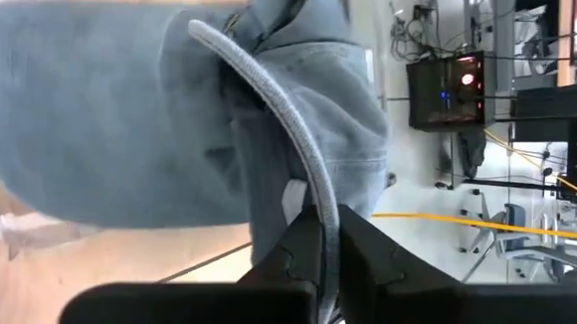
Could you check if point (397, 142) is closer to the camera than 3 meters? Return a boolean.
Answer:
true
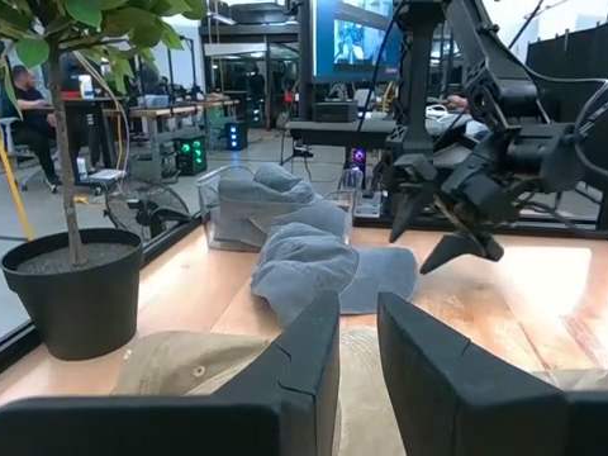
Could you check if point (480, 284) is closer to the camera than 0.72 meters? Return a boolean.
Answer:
true
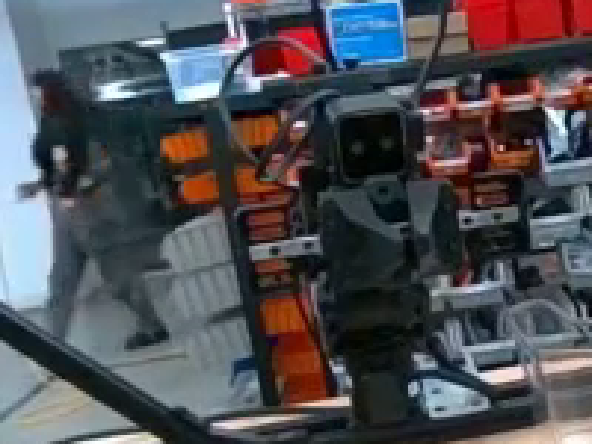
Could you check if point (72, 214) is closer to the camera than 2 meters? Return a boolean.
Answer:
false
